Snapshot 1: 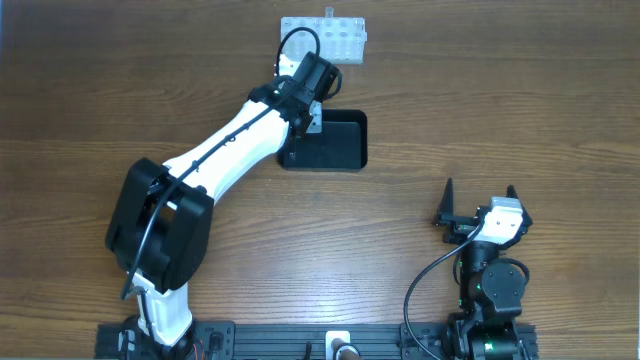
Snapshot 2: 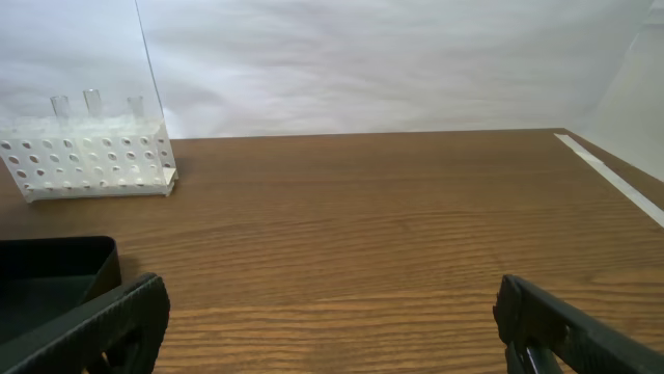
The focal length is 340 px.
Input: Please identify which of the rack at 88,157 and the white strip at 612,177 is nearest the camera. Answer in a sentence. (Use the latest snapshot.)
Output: When the rack at 88,157 and the white strip at 612,177 are compared by distance to the camera, the closer is the rack.
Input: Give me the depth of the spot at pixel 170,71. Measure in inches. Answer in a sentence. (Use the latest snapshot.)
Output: The spot at pixel 170,71 sits 21.6 in from the camera.
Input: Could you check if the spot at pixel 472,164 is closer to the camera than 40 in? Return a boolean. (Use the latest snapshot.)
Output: True
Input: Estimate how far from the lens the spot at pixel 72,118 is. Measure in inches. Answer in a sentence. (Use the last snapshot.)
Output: The spot at pixel 72,118 sits 17.4 in from the camera.
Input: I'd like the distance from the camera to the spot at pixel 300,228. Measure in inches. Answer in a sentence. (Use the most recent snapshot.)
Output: The depth of the spot at pixel 300,228 is 15.7 in.
